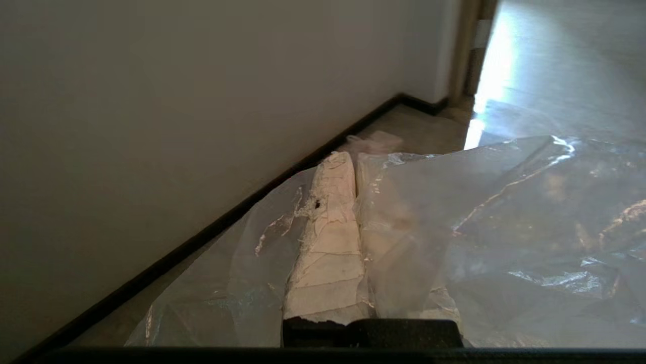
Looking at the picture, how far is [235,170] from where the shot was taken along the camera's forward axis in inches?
39.85

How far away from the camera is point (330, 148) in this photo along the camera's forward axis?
1244 millimetres

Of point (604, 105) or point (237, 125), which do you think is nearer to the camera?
point (237, 125)

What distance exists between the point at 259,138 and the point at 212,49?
0.314 m

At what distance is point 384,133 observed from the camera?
4.211 ft

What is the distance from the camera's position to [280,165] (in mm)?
1153

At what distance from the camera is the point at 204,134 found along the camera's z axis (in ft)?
2.810

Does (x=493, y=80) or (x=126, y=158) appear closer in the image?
(x=126, y=158)

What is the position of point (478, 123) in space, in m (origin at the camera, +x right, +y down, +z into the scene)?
(0.606, -0.232, 1.280)

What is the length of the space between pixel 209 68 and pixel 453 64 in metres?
1.097

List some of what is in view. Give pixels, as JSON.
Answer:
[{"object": "hallway", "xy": [555, 60]}, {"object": "trash bag", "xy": [504, 237]}]

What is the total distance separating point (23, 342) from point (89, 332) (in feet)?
0.436

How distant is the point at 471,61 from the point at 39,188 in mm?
1479

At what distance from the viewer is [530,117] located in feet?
4.195

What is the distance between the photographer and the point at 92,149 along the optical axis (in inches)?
24.62

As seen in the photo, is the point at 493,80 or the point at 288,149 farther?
the point at 493,80

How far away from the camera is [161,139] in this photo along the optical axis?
747 millimetres

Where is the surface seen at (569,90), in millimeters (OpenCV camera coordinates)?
(1019, -382, 1346)
